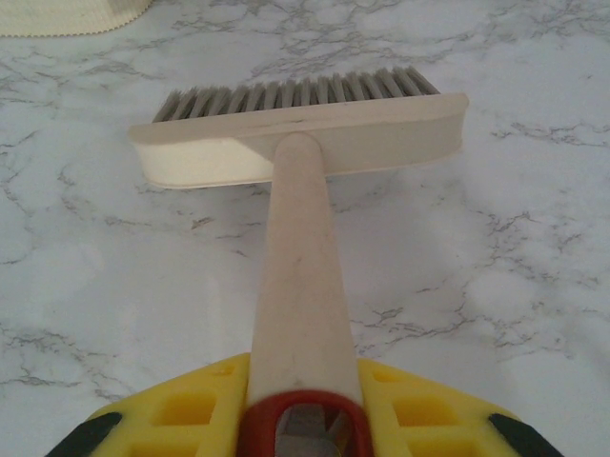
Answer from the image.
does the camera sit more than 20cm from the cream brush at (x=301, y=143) No
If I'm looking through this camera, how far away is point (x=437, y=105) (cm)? 16.2
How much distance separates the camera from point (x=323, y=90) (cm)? 19.4
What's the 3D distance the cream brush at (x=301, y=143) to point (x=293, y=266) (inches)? 2.8
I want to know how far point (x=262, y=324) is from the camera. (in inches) 3.4
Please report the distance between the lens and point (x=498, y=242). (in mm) 242
